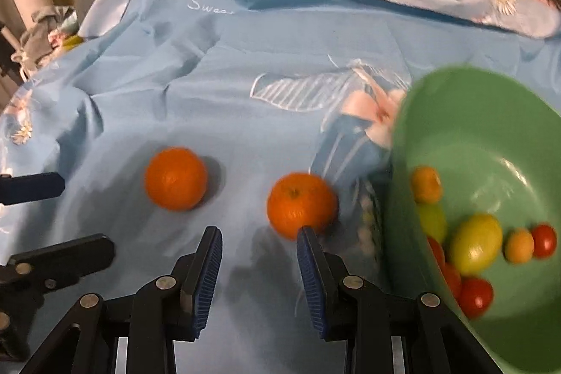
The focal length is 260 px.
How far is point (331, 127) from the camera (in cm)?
19.4
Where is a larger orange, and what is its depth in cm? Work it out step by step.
Pixel: (300, 199)
Opposite edges: (267, 212), (336, 197)
Span in the image = sqrt((336 - 267)^2 + (212 - 197)^2) = 71 px
Actual span: about 4.1 cm
Distance from the camera = focal length * actual span / span in the image = 260 * 4.1 / 71 = 15.0 cm
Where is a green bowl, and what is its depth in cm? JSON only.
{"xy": [459, 137], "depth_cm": 16.6}
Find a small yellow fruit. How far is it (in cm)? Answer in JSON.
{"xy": [425, 184], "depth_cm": 14.8}
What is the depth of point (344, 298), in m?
0.07
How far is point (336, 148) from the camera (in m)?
0.17
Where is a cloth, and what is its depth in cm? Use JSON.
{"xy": [247, 62], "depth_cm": 28.0}
